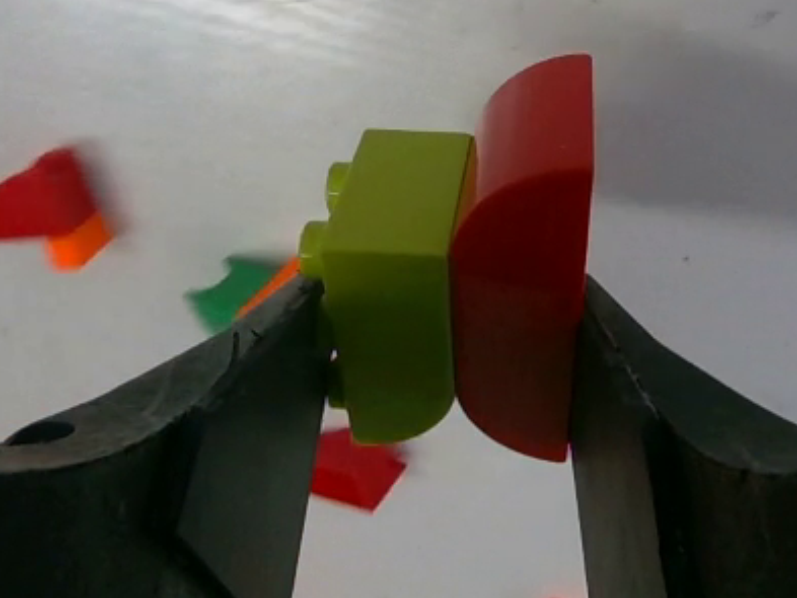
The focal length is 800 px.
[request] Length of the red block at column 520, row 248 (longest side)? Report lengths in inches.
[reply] 2.6 inches
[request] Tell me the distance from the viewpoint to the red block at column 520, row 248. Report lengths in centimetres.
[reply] 11.3 centimetres
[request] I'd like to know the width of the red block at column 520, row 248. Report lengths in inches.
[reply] 0.8 inches
